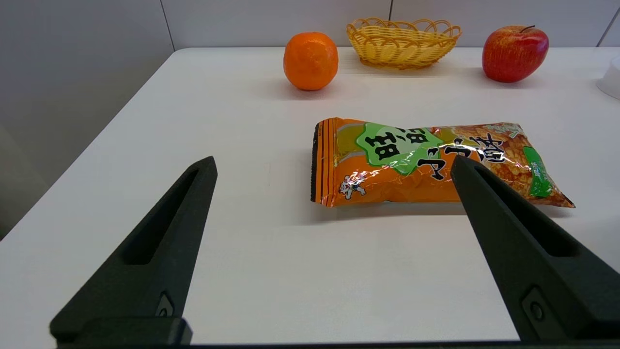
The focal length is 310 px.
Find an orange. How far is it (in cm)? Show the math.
Position in the image: (311, 60)
Edges: (310, 32), (310, 90)
Apparent size = 90 - 32 = 58 px
True size ~ 7.5 cm
Distance from the camera = focal length * true size / apparent size = 310 * 7.5 / 58 = 40.1 cm
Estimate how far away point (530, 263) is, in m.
0.08
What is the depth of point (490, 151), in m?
0.26
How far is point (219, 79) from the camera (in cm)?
48.5
